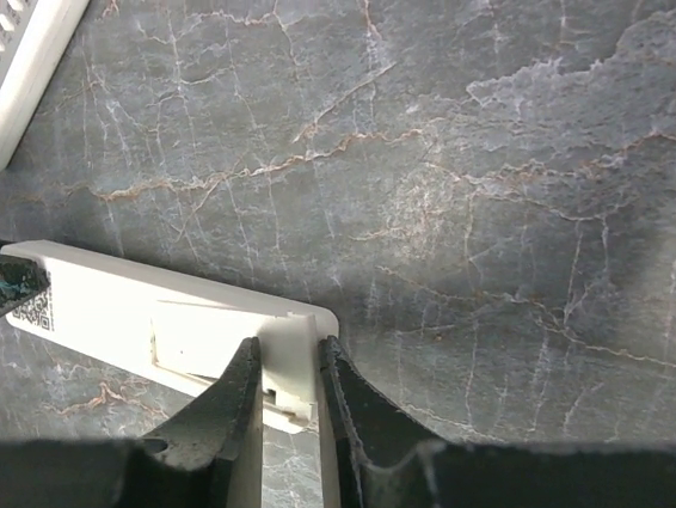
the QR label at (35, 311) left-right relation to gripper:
Left
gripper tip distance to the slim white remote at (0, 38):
15.8cm
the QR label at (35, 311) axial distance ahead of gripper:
4.4cm
